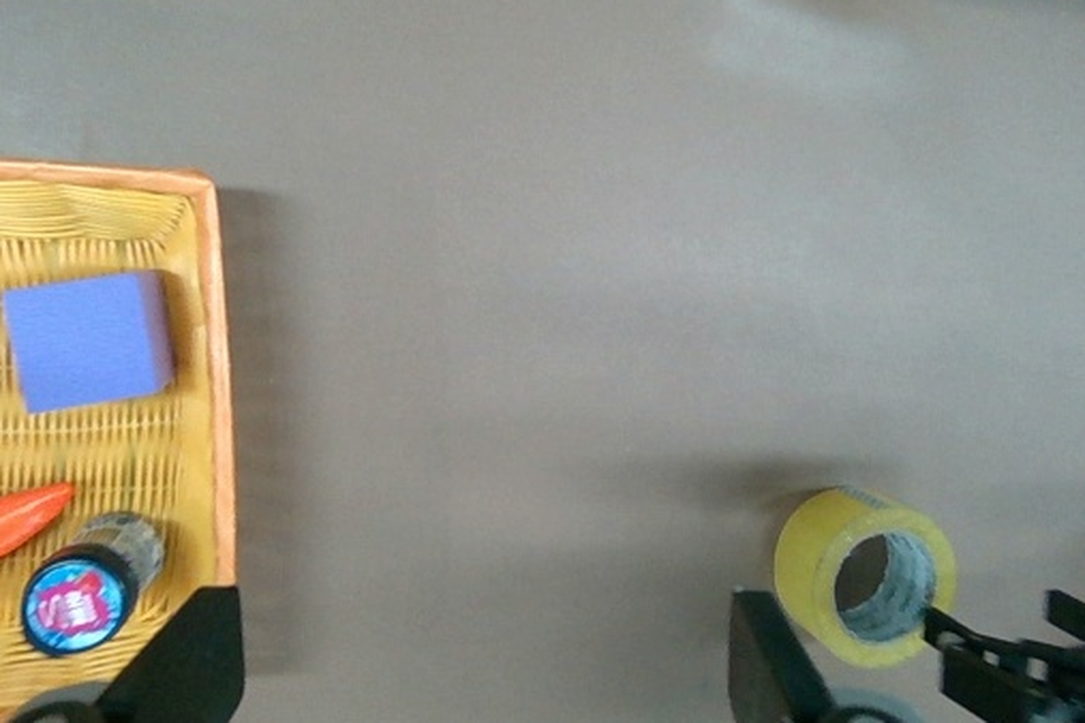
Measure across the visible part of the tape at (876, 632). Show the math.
Physical span ≈ 10.0 cm
Edges: (816, 637), (909, 509)
Apparent span = √((909 - 816)² + (637 - 509)²) = 158 px
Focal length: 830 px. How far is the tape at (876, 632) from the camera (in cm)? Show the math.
Distance from the camera = focal length · physical span / apparent span = 830 · 10.0 / 158 = 52.5 cm
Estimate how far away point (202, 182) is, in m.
0.404
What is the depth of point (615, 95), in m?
0.515
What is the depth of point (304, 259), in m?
0.479
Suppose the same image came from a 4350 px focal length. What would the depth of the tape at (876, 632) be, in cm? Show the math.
Distance from the camera = focal length · physical span / apparent span = 4350 · 10.0 / 158 = 275.3 cm
